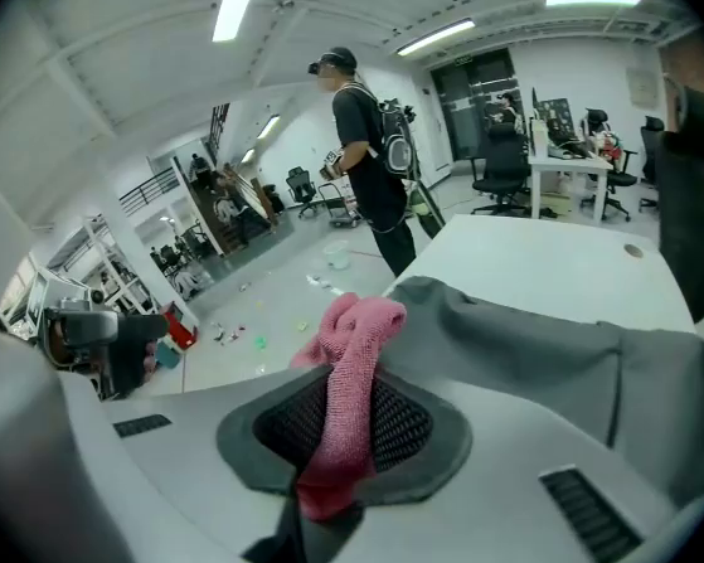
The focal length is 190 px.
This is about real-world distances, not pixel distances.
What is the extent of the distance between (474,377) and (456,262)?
310 mm

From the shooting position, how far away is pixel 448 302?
19.8cm

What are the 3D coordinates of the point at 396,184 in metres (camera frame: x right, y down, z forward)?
(0.237, -0.513, 0.925)

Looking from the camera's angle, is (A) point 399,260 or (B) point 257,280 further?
(B) point 257,280

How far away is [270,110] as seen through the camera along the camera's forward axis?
3110mm

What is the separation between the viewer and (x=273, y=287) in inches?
92.67

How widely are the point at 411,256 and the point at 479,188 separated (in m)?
1.361

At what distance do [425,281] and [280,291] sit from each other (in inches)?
87.37

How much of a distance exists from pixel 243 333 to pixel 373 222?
5.499 feet

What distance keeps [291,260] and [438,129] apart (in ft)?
14.398

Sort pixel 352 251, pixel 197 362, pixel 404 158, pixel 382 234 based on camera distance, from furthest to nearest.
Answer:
pixel 352 251 → pixel 197 362 → pixel 382 234 → pixel 404 158

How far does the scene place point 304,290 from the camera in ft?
6.805

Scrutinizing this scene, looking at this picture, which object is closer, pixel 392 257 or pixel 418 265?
pixel 418 265

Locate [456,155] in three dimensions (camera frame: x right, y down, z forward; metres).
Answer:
(2.669, -3.132, 3.884)

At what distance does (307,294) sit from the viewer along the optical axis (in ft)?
6.557

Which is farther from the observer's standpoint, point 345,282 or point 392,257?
point 345,282

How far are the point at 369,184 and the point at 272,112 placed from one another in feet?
14.984

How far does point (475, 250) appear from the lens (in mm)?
405

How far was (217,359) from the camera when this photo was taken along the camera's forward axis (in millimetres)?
1552

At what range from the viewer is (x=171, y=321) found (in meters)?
1.690

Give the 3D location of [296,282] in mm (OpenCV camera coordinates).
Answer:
(-679, 19, 2276)

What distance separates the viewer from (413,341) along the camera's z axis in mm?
190

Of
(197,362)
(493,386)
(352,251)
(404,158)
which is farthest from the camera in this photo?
(352,251)
